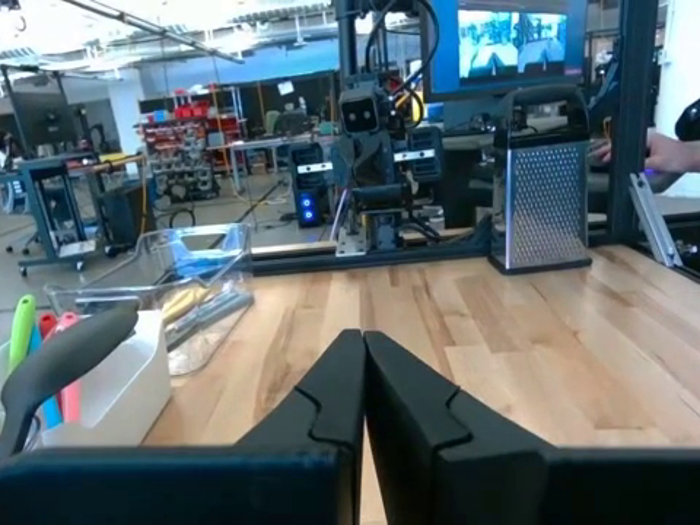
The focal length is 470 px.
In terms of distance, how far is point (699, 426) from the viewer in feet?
1.02

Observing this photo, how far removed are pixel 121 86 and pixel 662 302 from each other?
427.5cm

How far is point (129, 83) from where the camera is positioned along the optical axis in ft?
12.48

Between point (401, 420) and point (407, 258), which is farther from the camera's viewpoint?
point (407, 258)

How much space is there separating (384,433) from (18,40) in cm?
473.0

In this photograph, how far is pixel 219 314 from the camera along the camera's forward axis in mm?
508

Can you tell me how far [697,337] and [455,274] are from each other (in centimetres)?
22.7

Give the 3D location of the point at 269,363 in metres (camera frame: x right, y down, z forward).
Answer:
(-0.072, 0.090, 0.414)

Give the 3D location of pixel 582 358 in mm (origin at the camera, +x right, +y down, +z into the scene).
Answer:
(184, 76, 386)

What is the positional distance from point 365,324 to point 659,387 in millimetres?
239

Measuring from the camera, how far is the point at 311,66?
3.89m

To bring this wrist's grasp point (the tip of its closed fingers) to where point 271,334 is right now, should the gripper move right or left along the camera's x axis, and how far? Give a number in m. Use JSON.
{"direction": "left", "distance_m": 0.080}

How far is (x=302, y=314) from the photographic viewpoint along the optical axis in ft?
1.62

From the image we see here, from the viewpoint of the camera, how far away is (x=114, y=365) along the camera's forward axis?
354 millimetres

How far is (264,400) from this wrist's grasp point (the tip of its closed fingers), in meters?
0.28

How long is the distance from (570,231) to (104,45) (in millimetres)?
4220

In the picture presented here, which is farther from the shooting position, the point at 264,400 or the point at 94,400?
the point at 264,400

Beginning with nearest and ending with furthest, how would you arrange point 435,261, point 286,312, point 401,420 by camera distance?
point 401,420, point 286,312, point 435,261

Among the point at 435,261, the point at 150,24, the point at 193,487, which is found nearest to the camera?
the point at 193,487

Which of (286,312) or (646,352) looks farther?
(286,312)

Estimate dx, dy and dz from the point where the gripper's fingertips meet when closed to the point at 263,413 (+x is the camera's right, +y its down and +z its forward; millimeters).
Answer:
(-69, 95, 244)

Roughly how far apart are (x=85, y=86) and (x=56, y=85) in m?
0.21

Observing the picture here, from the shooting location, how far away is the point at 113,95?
3815mm

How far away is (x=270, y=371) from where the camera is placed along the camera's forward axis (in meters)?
0.40

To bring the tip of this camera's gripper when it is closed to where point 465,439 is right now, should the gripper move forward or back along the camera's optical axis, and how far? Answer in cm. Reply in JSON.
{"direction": "back", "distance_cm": 5.0}

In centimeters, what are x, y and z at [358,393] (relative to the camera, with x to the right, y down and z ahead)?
(0.1, 2.1, 7.4)

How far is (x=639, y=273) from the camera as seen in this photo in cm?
51.7
